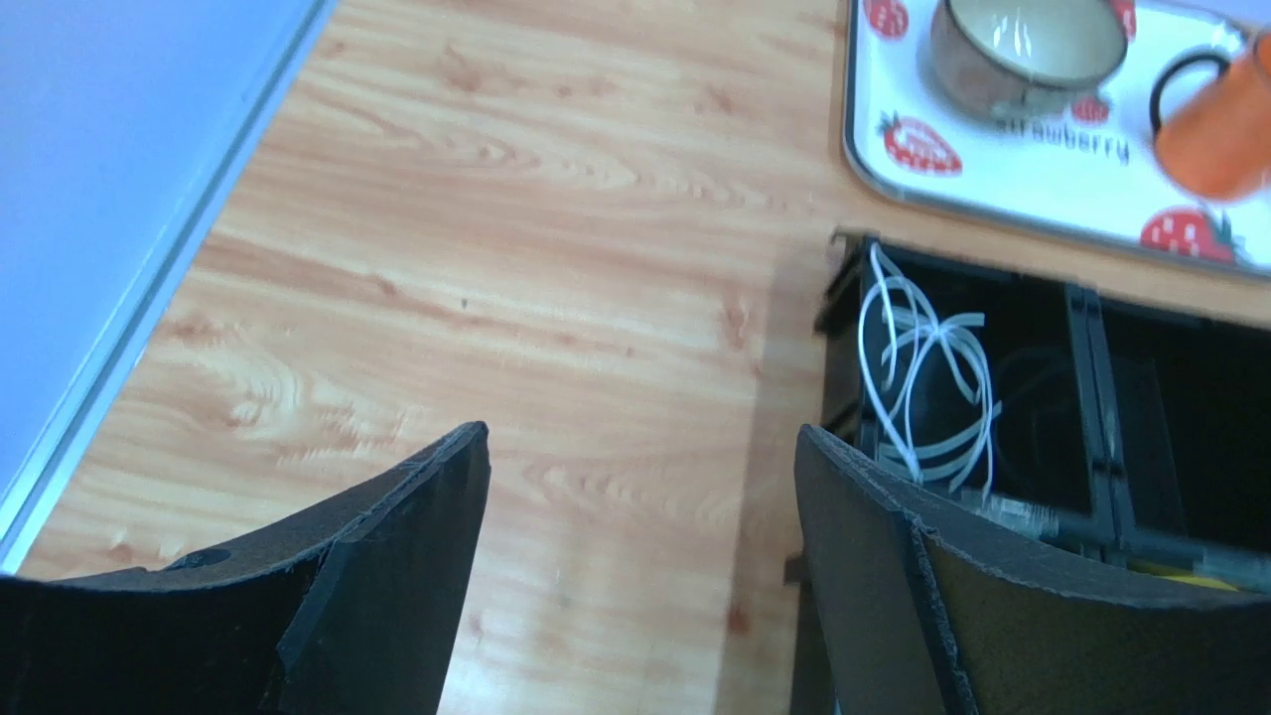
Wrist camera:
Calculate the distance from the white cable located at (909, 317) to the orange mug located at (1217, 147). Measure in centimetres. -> 28.7 cm
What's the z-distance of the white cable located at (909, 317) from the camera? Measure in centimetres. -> 37.9 cm
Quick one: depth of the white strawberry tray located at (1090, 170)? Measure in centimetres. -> 47.9 cm
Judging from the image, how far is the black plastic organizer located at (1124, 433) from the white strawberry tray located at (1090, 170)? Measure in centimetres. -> 21.1 cm
